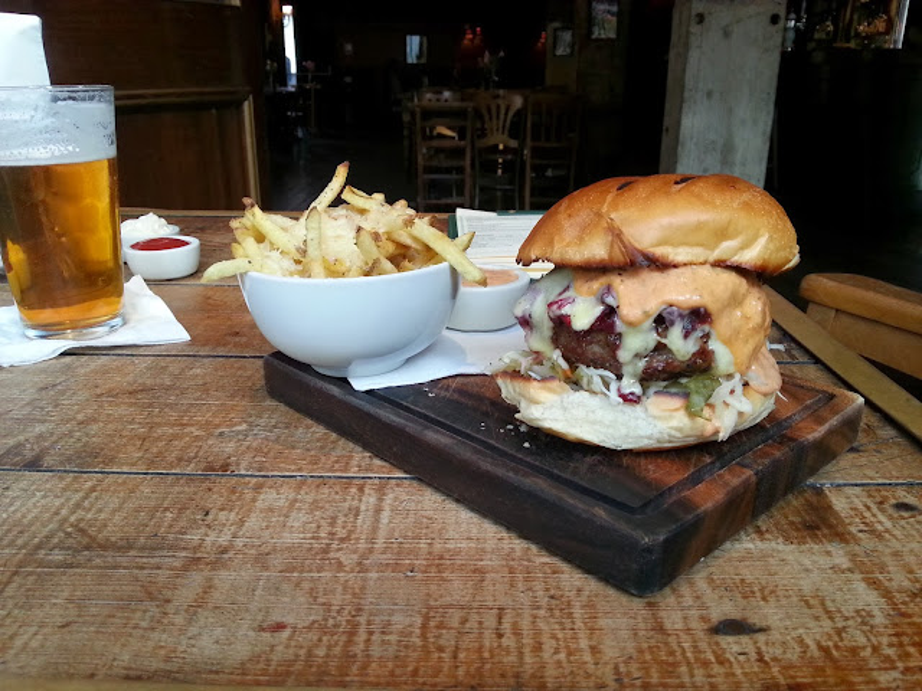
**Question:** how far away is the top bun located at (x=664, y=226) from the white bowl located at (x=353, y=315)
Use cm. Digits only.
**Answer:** 13.8

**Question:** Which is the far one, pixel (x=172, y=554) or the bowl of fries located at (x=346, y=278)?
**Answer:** bowl of fries located at (x=346, y=278)

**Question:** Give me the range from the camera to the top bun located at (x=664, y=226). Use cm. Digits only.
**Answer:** 43.1

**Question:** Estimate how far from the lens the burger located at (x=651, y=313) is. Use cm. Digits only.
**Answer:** 43.1

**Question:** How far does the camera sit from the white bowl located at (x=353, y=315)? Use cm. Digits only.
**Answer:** 46.6

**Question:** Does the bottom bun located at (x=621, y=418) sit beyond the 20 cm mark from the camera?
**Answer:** Yes.

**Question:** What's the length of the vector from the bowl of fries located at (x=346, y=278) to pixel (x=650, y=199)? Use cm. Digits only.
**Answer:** 13.2

